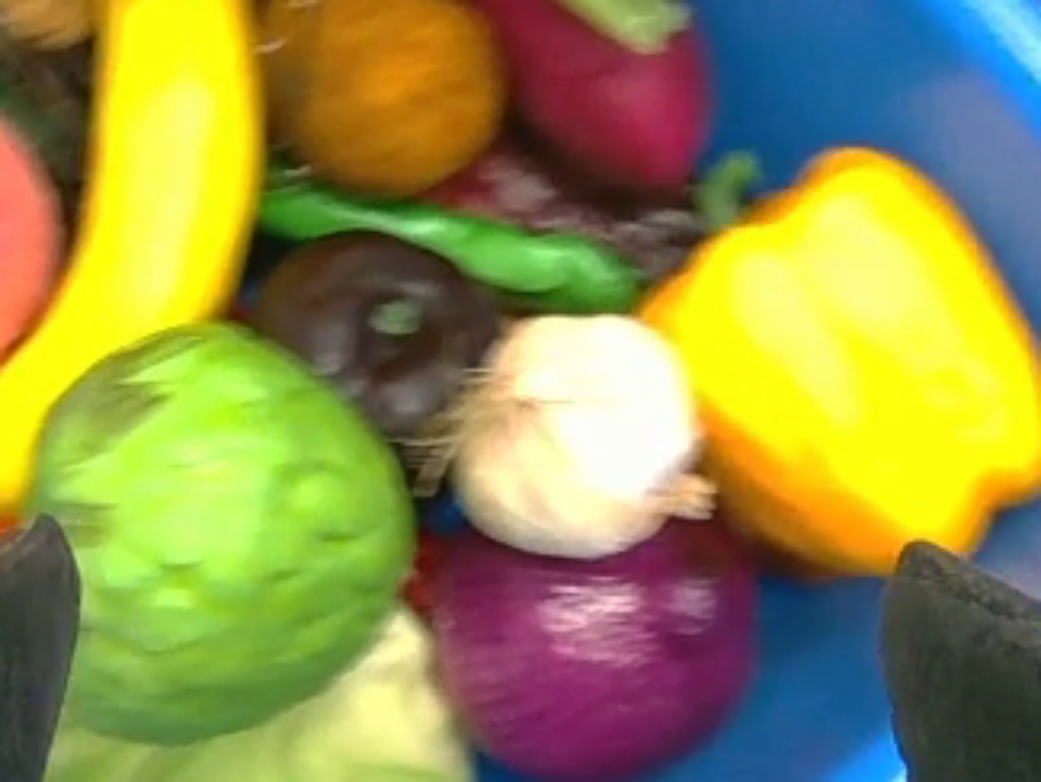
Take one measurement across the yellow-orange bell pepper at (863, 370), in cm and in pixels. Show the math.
True span ≈ 6.9 cm
Endpoints: (705, 463), (1003, 288)
Span in pixels = √((1003 − 705)² + (463 − 288)²) = 346 px
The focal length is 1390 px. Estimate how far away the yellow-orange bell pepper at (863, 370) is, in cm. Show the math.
Depth = focal length × true span ÷ span in pixels = 1390 × 6.9 ÷ 346 = 27.7 cm
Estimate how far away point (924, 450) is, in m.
0.269
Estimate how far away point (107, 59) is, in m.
0.283
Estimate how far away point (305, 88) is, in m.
0.293
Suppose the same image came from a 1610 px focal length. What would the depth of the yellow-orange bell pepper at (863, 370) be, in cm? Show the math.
Depth = focal length × true span ÷ span in pixels = 1610 × 6.9 ÷ 346 = 32.1 cm
